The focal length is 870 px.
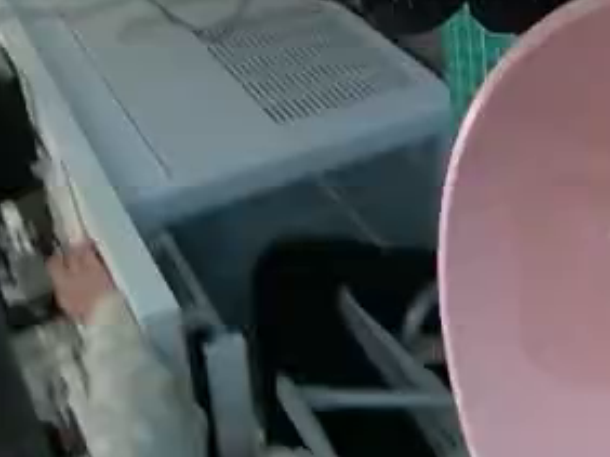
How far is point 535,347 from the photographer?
0.17 m

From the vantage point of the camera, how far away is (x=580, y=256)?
6.13 inches

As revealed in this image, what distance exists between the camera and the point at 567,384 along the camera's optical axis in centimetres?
16.6

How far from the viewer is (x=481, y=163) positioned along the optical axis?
14.3cm

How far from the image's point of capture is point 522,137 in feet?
0.45

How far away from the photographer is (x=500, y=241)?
0.507ft

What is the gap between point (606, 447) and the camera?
0.551 feet

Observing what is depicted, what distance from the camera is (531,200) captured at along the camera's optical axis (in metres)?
0.15

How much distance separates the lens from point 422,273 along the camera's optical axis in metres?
1.38

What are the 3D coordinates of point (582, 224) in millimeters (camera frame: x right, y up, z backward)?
(50, 1, -152)
